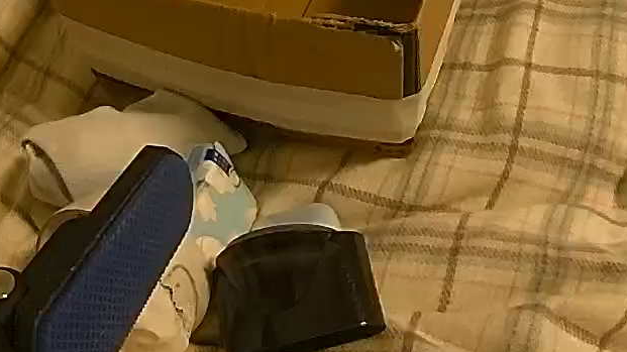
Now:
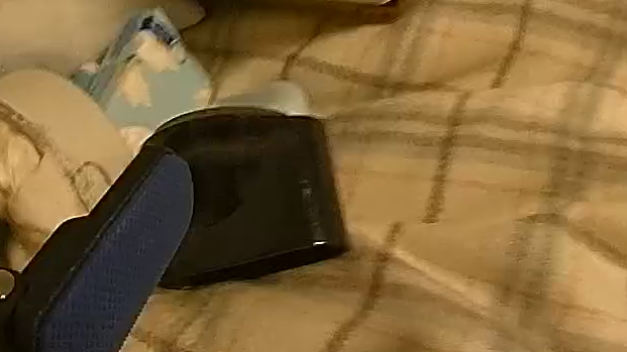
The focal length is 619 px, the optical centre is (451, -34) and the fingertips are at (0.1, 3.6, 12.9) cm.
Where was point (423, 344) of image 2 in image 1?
out of view
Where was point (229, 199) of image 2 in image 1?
[289, 295]
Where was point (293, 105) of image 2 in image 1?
[331, 222]
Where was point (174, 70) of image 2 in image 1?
[232, 192]
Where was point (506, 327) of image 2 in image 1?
out of view
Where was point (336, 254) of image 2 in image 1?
[374, 333]
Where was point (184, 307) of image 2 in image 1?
out of view
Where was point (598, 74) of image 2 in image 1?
[571, 197]
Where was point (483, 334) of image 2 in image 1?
out of view
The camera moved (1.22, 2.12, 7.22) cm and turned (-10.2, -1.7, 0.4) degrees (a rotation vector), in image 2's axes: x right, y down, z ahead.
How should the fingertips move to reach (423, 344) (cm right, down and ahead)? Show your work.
In image 1: out of view, so can't triangulate
Estimated depth ≈ 16.1 cm
Right of the camera ≈ -0.9 cm
Down from the camera ≈ 11.4 cm
From the fingertips = (right, down, depth) − fingertips = (-0.9, 11.4, 16.1) − (0.1, 3.6, 12.9) = (-1.0, 7.8, 3.2) cm
Is that point where the fingertips would close? no
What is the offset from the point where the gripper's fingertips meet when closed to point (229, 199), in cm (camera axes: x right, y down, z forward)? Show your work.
In image 1: (289, 295)
Lens distortion: large, but it has little effect on this depth
With the camera's turn undone = (289, 295) rotated by (10.2, 1.7, -0.4) degrees = (321, 164)
Shift in x = 321 − 229 = 92 px
Pixels from centre = 321 − 451 = -130 px
Depth = (focal length × move right − pixels from centre × move ahead) / shift = (619 × 1.22 − (-130) × 7.22) / 92 = (755.18 − (-938.6)) / 92 = 1693.78 / 92 = 18.4 cm
Right of the camera ≈ -7.3 cm
Down from the camera ≈ 7.7 cm
From the fingertips = (right, down, depth) − fingertips = (-7.3, 7.7, 18.4) − (0.1, 3.6, 12.9) = (-7.4, 4.1, 5.5) cm
Is that point where the fingertips would close? no
